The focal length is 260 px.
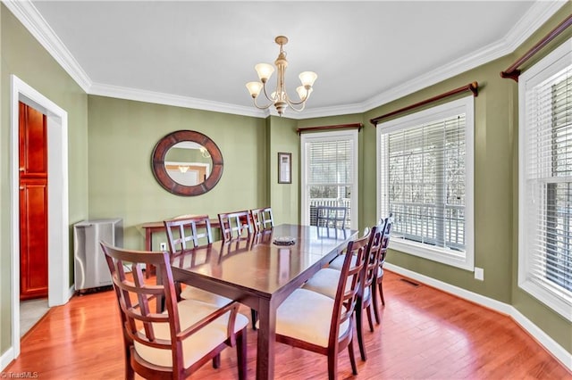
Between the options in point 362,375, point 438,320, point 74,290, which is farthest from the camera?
point 74,290

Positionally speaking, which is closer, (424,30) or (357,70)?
(424,30)

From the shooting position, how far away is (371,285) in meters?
2.17

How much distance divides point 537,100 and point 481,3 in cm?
95

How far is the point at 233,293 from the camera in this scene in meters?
1.35

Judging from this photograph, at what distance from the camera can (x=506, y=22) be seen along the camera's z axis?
2.16 metres

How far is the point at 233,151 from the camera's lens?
4.36 meters

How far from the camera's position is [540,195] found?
2.14 metres

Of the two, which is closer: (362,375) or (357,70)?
(362,375)

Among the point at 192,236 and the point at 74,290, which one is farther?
the point at 74,290

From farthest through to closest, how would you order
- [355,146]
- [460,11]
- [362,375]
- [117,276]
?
[355,146], [460,11], [362,375], [117,276]

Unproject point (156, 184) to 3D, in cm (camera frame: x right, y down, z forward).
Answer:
(-192, -9, 380)

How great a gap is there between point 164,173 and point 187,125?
83cm

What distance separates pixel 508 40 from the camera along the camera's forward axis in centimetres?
234

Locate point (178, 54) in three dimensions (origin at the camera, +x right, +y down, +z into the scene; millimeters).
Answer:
(-1124, -1413, 2662)

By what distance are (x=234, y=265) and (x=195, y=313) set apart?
0.35 metres

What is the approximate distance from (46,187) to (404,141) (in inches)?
173

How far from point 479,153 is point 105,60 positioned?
13.5 ft

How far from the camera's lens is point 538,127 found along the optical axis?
84.5 inches

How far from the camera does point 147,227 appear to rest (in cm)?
339

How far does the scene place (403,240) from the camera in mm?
3639

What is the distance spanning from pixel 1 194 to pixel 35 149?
1.36 m

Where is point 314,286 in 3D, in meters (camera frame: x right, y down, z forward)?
(0.23, 0.79, 2.07)
